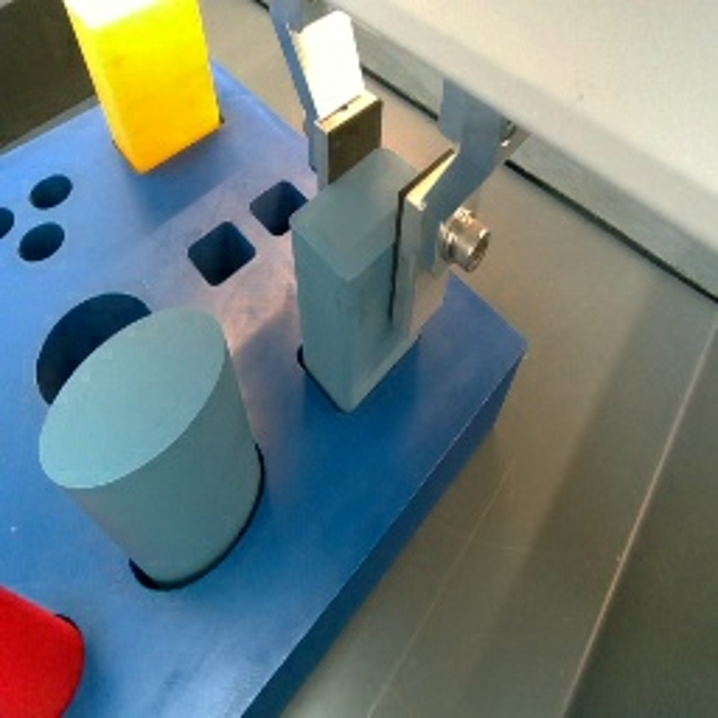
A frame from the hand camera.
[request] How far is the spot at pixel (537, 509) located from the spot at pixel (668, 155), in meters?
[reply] Roughly 0.16 meters.
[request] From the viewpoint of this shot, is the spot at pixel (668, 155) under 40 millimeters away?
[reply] No.
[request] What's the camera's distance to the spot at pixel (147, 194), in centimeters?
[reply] Roughly 21 centimeters.
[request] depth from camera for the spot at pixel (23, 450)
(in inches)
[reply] Roughly 6 inches.
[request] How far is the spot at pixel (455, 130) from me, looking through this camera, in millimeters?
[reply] Roughly 99 millimeters.
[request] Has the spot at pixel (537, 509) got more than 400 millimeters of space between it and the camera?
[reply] No.
